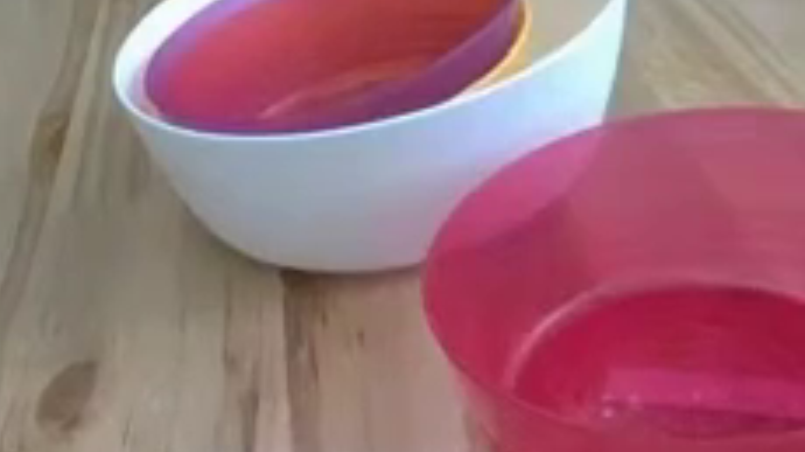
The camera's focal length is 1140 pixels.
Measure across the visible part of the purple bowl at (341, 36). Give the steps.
Actual span ≈ 11.9 cm
Edges: (146, 80), (519, 0)
Span in the image = √((519 - 146)² + (80 - 0)²) = 381 px
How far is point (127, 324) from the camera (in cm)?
35.1
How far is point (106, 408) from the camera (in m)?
0.321
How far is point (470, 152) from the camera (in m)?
0.297
